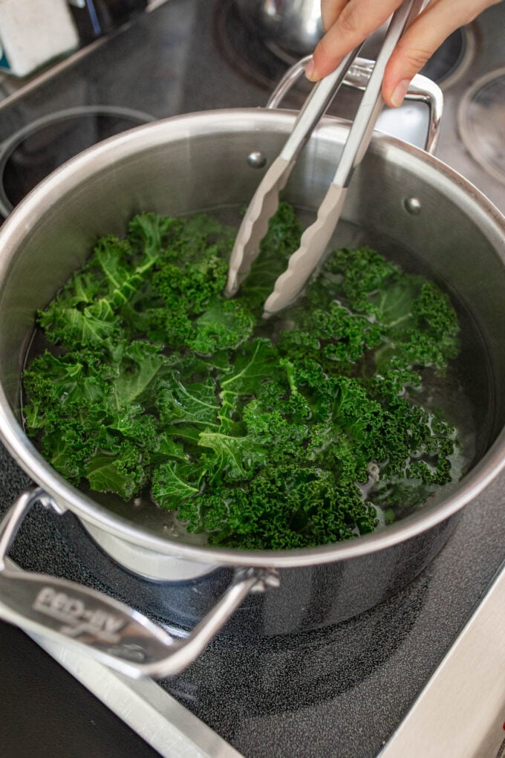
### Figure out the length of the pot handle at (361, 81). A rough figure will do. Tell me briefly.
105 mm or so.

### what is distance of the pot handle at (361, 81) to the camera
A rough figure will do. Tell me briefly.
I'd estimate 674 mm.

